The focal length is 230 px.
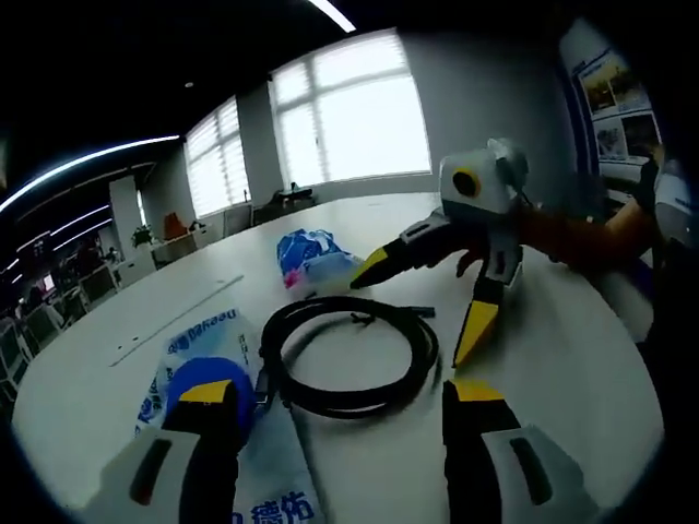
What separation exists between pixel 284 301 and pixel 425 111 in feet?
6.70

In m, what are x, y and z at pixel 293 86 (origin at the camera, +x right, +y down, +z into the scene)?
(-0.631, -2.289, 2.059)

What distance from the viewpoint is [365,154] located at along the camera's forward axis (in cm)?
204.8

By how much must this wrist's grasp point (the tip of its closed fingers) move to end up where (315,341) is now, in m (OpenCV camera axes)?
(-0.025, 0.011, 0.080)

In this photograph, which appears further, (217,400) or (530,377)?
(530,377)

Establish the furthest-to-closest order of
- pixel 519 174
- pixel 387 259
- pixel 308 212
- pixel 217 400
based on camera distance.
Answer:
pixel 308 212 → pixel 387 259 → pixel 519 174 → pixel 217 400

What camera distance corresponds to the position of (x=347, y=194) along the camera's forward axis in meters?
2.28

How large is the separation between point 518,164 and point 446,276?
0.17 meters

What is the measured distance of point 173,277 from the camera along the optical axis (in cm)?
51.9

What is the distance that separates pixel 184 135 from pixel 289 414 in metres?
5.32

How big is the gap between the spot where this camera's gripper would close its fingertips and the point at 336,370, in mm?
48

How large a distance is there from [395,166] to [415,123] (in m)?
0.47

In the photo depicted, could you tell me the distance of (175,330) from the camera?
0.25 meters

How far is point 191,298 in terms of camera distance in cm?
35.2

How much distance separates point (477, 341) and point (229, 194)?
3820 mm

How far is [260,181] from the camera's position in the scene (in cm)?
278.1

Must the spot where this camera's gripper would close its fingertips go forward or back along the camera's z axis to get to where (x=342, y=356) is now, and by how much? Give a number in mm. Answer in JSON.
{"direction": "forward", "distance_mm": 56}

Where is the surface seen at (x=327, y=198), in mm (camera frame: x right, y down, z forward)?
(-197, -836, 2429)

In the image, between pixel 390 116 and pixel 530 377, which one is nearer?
pixel 530 377

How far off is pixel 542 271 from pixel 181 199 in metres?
5.23

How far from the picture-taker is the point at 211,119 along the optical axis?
9.172 feet

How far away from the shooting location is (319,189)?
244.0 cm

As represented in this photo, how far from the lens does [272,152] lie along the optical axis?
8.233 ft

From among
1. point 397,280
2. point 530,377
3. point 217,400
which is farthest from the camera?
point 397,280

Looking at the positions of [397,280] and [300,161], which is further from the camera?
[300,161]

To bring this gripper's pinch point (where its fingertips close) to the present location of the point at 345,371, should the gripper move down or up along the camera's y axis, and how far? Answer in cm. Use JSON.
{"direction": "down", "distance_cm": 2.3}

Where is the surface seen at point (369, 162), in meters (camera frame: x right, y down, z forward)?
(0.243, -1.101, 2.061)
